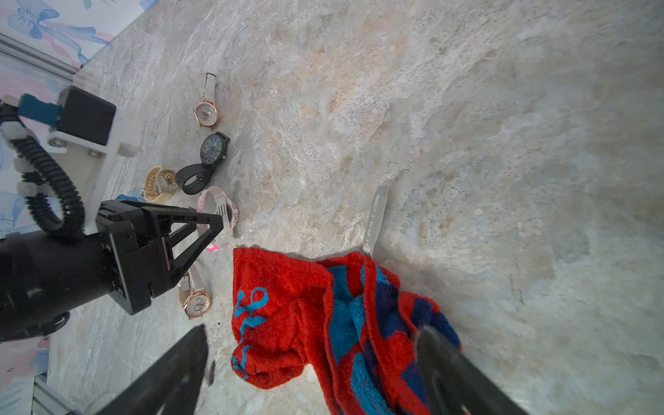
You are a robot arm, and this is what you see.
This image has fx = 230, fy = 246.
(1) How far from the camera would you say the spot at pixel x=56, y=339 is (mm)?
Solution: 515 mm.
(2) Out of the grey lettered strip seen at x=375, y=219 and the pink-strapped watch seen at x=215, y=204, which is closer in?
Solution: The grey lettered strip.
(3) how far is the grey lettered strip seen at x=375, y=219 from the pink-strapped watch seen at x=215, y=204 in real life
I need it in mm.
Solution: 206 mm.
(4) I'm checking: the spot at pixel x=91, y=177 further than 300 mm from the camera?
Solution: No.
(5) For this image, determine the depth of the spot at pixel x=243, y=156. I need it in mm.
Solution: 293 mm.
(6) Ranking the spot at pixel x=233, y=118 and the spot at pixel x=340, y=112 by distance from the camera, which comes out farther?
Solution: The spot at pixel x=233, y=118.
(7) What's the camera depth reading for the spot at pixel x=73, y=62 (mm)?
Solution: 618 mm.
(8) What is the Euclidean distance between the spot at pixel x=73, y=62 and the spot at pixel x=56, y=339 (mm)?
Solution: 649 mm.
